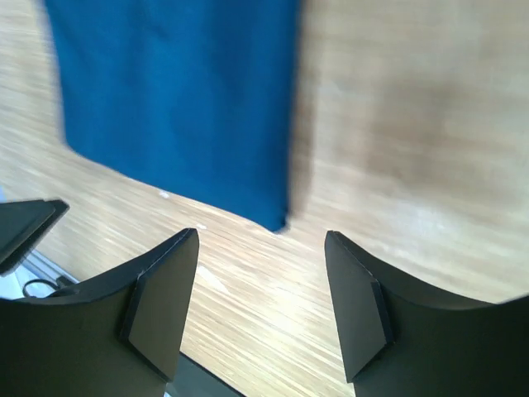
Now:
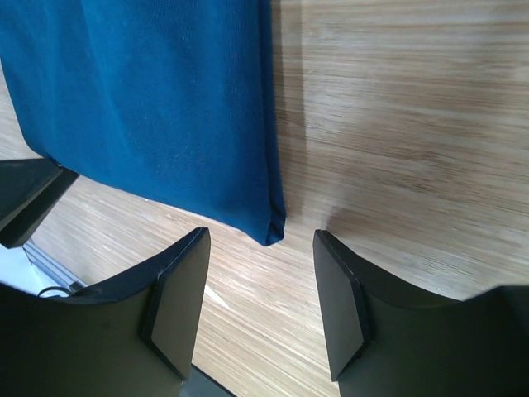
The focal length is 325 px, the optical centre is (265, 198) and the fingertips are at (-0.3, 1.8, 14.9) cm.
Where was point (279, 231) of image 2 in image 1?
[286, 224]
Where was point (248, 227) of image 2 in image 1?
[263, 218]
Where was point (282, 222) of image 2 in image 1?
[288, 217]
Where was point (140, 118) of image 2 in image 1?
[182, 126]
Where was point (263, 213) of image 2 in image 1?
[277, 208]
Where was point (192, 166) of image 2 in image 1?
[222, 168]
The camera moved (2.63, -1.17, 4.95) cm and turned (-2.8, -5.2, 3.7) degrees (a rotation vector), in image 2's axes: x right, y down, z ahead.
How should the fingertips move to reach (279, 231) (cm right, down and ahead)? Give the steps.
Match in image 1: (286, 224)
Lens distortion: small
Corrected for the turn = (286, 224) rotated by (2.8, 5.2, -3.7) degrees = (317, 206)
Parallax in x = 317 - 279 = 38 px
Pixels from centre = 317 - 265 = 52 px
Depth = (focal length * move right - pixels from centre * move ahead) / parallax = (325 * 2.63 - 52 * 4.95) / 38 = (854.75 - 257.4) / 38 = 597.35 / 38 = 15.7 cm
Right of the camera = (x - centre x) * depth / focal length = (279 - 265) * 15.7 / 325 = 0.7 cm
Down from the camera = (y - centre y) * depth / focal length = (231 - 198) * 15.7 / 325 = 1.6 cm
Offset = (right, down, depth) - fingertips = (0.7, 1.6, 15.7) - (-0.3, 1.8, 14.9) = (1.0, -0.2, 0.8) cm
Between the fingers? maybe
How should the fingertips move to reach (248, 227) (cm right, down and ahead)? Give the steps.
Match in image 1: (263, 218)
Lens distortion: small
Corrected for the turn = (263, 218) rotated by (2.8, 5.2, -3.7) degrees = (293, 201)
Parallax in x = 293 - 248 = 45 px
Pixels from centre = 293 - 265 = 28 px
Depth = (focal length * move right - pixels from centre * move ahead) / parallax = (325 * 2.63 - 28 * 4.95) / 45 = (854.75 - 138.6) / 45 = 716.15 / 45 = 15.9 cm
Right of the camera = (x - centre x) * depth / focal length = (248 - 265) * 15.9 / 325 = -0.8 cm
Down from the camera = (y - centre y) * depth / focal length = (227 - 198) * 15.9 / 325 = 1.4 cm
Offset = (right, down, depth) - fingertips = (-0.8, 1.4, 15.9) - (-0.3, 1.8, 14.9) = (-0.5, -0.4, 1.0) cm
Between the fingers? maybe
